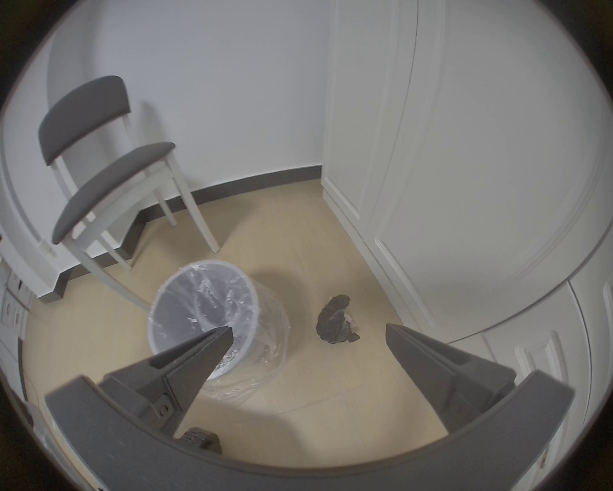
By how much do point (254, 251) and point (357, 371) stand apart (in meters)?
0.543

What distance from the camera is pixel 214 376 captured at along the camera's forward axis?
0.184 m

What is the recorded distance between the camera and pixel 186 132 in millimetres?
558

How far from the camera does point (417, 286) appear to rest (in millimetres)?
358

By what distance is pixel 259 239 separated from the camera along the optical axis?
0.681 metres

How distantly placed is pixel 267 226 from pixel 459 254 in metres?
0.681

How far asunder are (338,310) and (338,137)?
0.559 meters

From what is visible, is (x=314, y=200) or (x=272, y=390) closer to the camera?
(x=272, y=390)

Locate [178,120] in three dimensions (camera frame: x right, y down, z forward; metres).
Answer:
(-0.569, -0.561, 0.506)

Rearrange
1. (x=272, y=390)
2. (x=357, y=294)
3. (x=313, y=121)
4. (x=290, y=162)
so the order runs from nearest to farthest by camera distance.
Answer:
(x=272, y=390), (x=357, y=294), (x=313, y=121), (x=290, y=162)

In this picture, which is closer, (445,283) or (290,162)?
(445,283)

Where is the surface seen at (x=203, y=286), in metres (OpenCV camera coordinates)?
(-0.223, 0.085, 0.317)

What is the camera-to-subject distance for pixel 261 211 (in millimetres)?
799

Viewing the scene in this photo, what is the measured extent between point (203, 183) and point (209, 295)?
727 mm

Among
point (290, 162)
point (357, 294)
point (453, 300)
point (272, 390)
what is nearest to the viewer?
point (453, 300)

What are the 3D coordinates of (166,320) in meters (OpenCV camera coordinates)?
(-0.286, 0.151, 0.258)

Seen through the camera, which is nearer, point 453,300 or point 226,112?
point 453,300

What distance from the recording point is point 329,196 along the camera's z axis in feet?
2.591

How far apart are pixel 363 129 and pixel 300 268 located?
48.9 cm

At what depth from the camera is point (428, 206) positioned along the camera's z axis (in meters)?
0.282

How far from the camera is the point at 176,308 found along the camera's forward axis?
284 millimetres

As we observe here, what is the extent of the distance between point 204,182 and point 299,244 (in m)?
0.628

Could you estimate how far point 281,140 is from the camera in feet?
2.481
